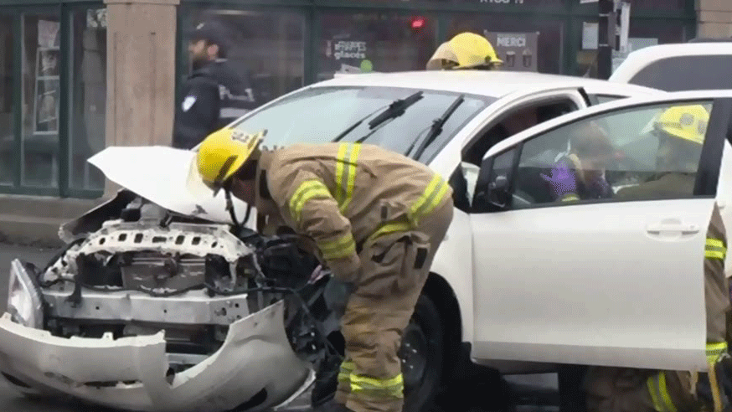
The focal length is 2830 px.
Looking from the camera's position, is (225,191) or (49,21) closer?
(225,191)

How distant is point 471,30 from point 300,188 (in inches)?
681

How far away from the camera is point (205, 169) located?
1157cm

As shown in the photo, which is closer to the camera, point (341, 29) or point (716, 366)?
point (716, 366)

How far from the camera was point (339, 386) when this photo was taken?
11.9 meters

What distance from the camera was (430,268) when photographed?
40.3 ft

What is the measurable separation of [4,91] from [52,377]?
1764 centimetres

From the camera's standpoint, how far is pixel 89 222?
1279 centimetres

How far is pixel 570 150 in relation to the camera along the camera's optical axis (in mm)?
12862

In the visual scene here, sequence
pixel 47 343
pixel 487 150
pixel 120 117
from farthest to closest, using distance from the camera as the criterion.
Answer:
pixel 120 117, pixel 487 150, pixel 47 343

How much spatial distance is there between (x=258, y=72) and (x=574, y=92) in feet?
43.4

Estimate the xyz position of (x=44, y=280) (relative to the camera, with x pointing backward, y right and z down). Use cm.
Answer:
(-1218, -138, 32)

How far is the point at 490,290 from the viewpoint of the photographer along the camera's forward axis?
495 inches

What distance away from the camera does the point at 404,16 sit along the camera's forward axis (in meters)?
27.9

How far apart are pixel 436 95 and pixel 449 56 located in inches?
92.6

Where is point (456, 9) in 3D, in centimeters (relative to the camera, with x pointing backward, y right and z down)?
(-2813, 90, -195)

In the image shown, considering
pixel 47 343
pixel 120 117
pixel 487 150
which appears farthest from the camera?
pixel 120 117

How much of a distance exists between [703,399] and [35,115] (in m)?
16.7

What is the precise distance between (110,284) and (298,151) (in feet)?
3.71

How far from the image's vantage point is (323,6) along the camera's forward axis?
27372mm

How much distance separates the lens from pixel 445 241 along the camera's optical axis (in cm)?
1254

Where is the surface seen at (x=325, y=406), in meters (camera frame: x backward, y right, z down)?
(-12.19, -0.17, 0.86)
